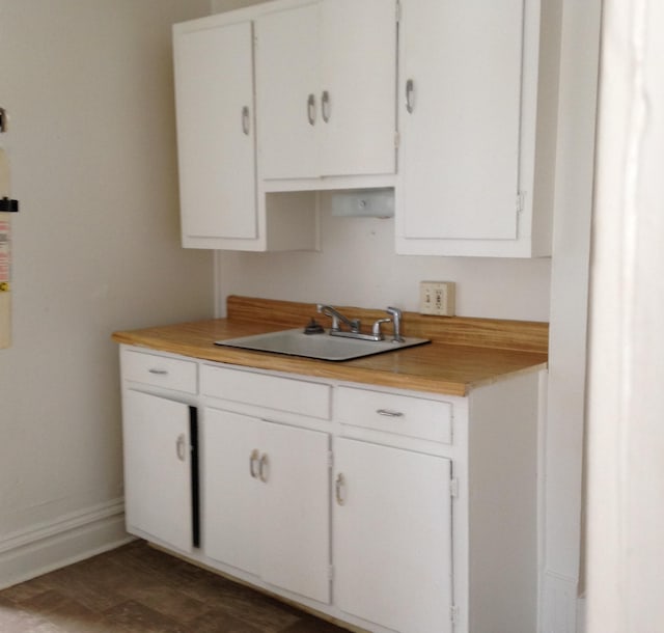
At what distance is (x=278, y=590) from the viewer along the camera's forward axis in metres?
2.52

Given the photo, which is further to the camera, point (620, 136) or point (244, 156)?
point (244, 156)

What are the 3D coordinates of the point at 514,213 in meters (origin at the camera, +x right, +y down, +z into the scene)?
(0.50, -0.28, 2.17)

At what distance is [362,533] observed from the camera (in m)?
2.24

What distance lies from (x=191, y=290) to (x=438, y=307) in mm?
1205

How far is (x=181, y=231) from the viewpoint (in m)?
3.30

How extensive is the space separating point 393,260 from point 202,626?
4.51 ft

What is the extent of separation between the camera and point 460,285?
2.65m

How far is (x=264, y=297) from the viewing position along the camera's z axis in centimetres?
331

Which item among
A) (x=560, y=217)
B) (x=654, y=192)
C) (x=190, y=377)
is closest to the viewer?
(x=654, y=192)

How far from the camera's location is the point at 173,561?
298 centimetres

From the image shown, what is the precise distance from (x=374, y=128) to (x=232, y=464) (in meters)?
1.18

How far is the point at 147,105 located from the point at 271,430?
1485mm

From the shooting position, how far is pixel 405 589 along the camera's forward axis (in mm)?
2168

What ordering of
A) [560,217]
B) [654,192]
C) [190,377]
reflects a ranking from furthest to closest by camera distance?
1. [190,377]
2. [560,217]
3. [654,192]

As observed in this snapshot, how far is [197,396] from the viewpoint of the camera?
271 centimetres

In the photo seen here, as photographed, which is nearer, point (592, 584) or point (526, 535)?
point (592, 584)

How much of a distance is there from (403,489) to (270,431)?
0.52 metres

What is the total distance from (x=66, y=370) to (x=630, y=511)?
292 centimetres

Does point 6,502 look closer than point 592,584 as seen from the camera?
No

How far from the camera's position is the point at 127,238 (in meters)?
3.11

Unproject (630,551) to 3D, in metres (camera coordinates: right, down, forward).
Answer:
(0.09, 0.07, 0.23)

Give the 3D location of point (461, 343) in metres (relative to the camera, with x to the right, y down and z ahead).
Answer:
(0.43, 0.09, 2.63)
